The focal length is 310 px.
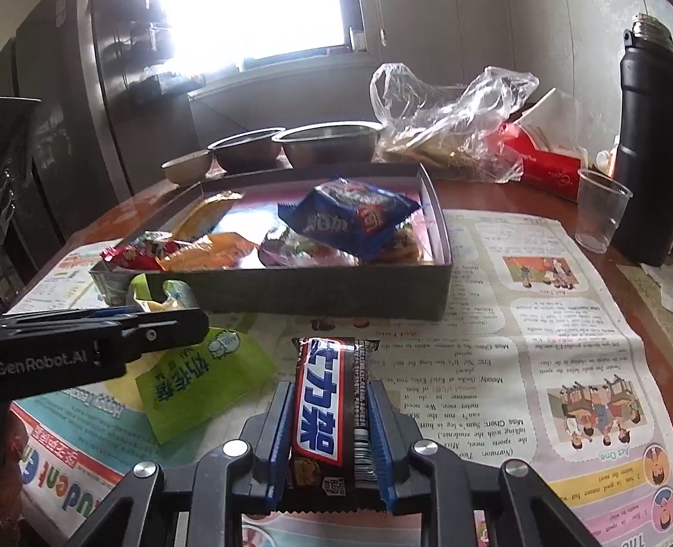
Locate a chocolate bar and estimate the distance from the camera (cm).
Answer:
[328,411], 10.0 cm

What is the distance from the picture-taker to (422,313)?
18.2cm

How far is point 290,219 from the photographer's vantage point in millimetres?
188

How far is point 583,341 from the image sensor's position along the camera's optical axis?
0.14m

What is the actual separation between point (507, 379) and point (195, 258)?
212mm

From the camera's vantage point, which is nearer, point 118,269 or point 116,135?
point 118,269

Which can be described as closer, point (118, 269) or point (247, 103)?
point (118, 269)

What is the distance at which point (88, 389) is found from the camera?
0.503 feet

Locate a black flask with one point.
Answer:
(653, 153)

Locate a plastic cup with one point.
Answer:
[601, 212]

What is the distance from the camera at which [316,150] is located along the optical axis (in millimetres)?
398

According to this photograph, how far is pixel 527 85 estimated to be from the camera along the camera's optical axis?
9.72 inches

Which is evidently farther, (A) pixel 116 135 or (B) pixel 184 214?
(A) pixel 116 135

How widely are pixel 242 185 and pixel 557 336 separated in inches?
15.35

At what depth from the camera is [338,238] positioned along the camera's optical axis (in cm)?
17.5

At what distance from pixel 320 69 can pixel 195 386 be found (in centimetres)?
140.4

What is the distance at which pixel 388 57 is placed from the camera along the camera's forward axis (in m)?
1.09

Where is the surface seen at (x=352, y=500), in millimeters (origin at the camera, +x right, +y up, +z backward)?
(6, -72, -78)

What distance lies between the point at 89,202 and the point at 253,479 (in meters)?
1.21

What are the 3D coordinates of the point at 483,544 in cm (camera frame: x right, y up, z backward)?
(6.0, -10.4, -7.3)
